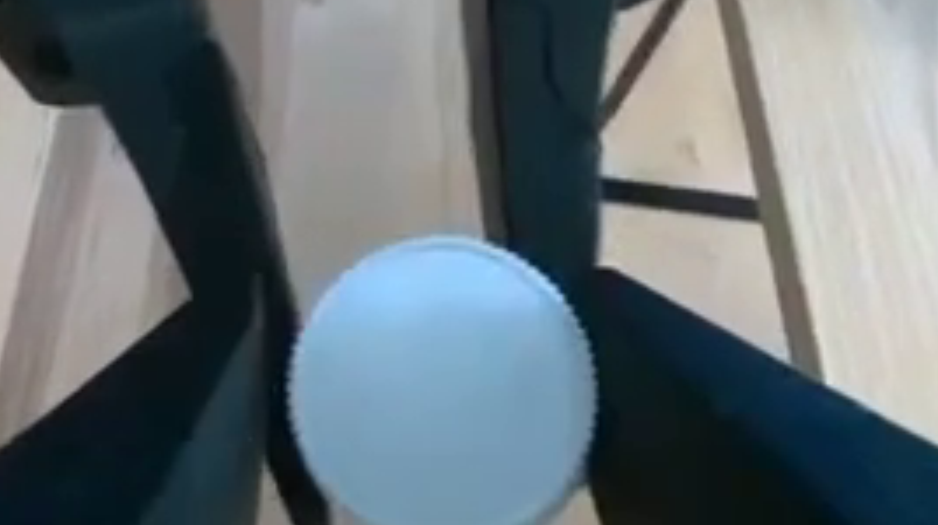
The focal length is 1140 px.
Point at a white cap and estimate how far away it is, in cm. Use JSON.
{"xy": [439, 365], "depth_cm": 9.7}
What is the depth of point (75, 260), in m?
0.407
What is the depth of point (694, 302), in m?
0.445
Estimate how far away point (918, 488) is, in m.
0.065
